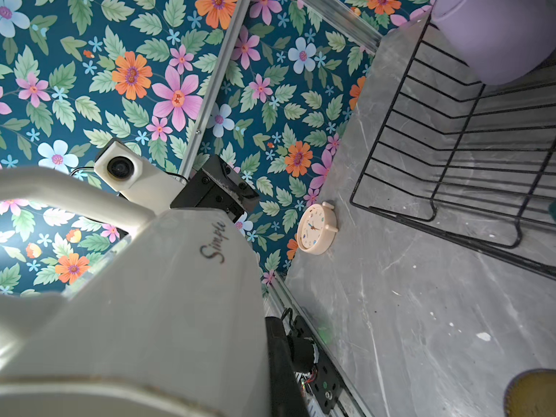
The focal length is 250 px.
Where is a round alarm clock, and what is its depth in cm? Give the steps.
Position in the image: (318, 230)
Edge pixels: (305, 251), (330, 204)
Apparent size = √((330 − 305)² + (251 − 204)²) = 53 px
Physical size ≈ 13.2 cm
Distance from the camera = focal length × physical size ÷ apparent size = 250 × 13.2 ÷ 53 = 62.3 cm
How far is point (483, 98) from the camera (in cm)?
37.7
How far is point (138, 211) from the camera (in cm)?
11.3
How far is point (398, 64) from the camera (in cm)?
59.2
